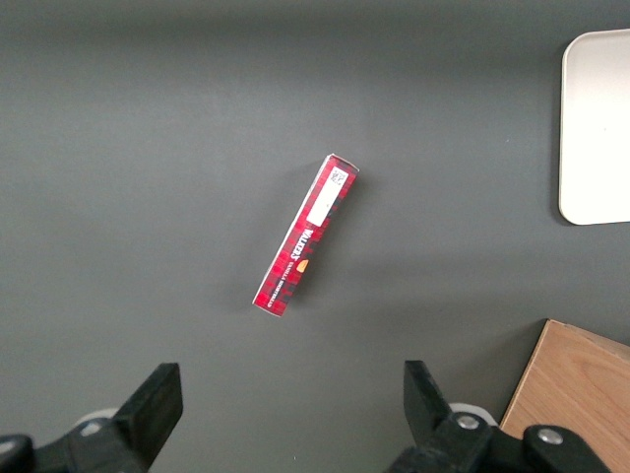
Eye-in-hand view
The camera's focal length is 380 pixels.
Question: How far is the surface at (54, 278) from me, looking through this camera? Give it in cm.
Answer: approximately 55.8 cm

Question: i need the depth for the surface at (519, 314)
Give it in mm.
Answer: approximately 582 mm

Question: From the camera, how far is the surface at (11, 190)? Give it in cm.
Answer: approximately 53.7 cm

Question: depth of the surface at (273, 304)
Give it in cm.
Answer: approximately 49.8 cm

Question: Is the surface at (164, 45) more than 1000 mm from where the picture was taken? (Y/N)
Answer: N

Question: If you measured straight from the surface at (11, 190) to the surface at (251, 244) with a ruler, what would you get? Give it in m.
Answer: approximately 0.346 m

